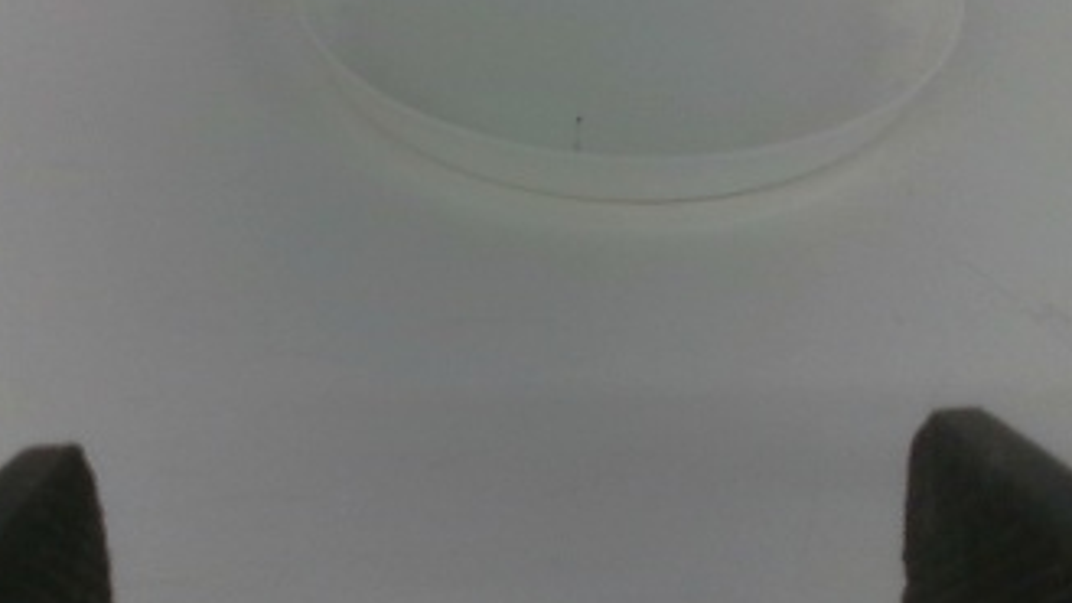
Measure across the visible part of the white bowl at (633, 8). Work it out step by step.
Physical size ≈ 17.8 cm
Opposite edges: (298, 14), (962, 14)
Size in the image = 962 - 298 = 664 px
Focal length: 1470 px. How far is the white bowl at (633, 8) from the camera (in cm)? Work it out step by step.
Distance from the camera = focal length * physical size / size in the image = 1470 * 17.8 / 664 = 39.4 cm
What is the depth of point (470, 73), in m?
0.40
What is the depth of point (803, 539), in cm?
27.1
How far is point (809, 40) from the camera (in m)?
0.41
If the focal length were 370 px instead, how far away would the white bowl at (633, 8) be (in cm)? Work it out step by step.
Distance from the camera = focal length * physical size / size in the image = 370 * 17.8 / 664 = 9.9 cm
